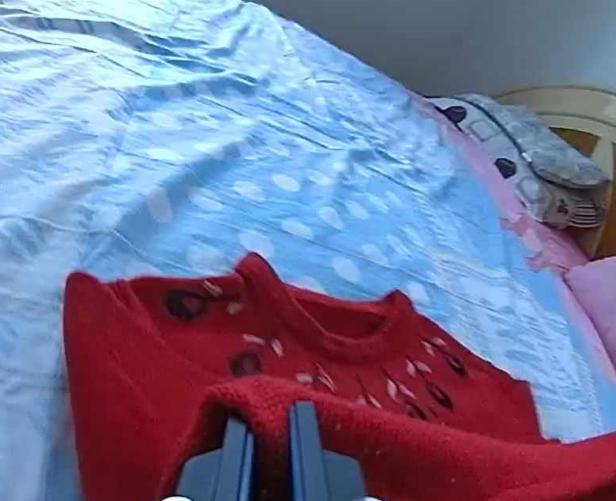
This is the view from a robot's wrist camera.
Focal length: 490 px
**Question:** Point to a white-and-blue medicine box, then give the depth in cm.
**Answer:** No white-and-blue medicine box in this image.

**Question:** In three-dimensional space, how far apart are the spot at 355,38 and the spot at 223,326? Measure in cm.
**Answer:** About 204.3 cm.

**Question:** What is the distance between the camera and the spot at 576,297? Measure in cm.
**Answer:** About 85.9 cm.

